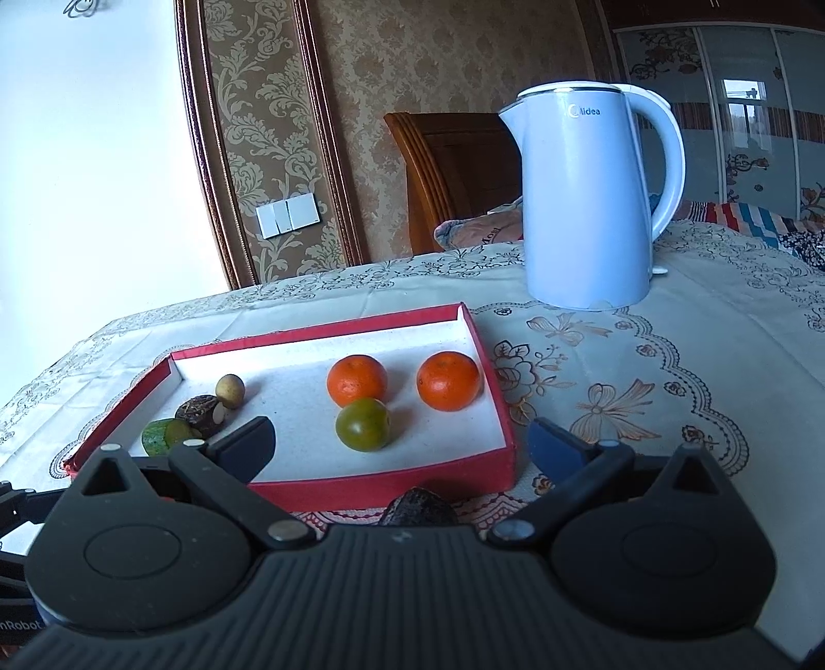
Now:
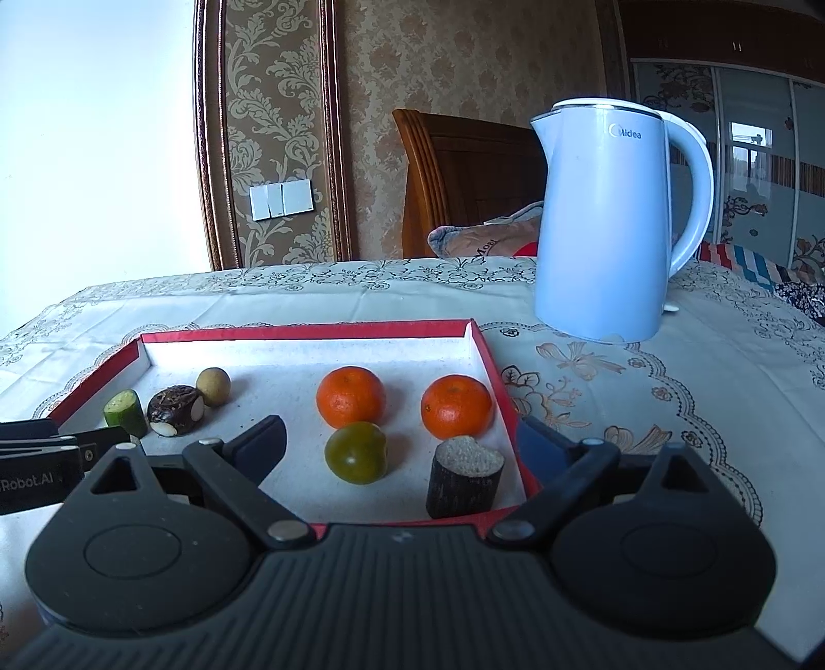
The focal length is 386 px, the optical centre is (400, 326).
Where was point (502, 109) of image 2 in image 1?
[491, 97]
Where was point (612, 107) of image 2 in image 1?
[571, 89]
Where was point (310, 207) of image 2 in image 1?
[316, 219]
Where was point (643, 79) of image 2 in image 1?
[629, 48]
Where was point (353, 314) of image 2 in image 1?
[362, 312]
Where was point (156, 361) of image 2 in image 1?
[187, 375]
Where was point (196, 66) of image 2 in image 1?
[187, 100]
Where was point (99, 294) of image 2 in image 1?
[125, 325]
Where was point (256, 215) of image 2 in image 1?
[265, 233]
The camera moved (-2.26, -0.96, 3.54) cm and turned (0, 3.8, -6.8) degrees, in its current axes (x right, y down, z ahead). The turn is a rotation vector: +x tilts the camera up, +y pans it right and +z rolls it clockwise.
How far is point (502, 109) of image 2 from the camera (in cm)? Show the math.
Same point in image 1: (491, 97)
Lens distortion: too large to triangulate
Depth by eye ≈ 145.6 cm
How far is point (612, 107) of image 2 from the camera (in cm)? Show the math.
Same point in image 1: (571, 89)
Lens distortion: too large to triangulate
Depth by eye ≈ 26.6 cm
